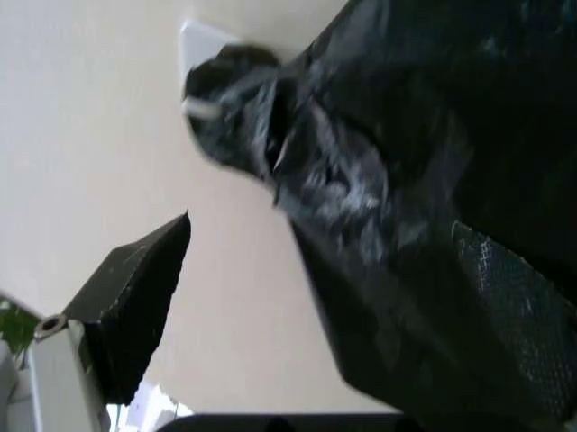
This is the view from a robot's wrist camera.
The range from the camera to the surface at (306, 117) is 13 centimeters.
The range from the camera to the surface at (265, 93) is 14 centimeters.
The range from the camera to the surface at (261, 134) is 15 centimeters.
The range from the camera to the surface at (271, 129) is 14 centimeters.
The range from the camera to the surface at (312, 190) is 15 centimeters.
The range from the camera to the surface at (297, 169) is 14 centimeters.
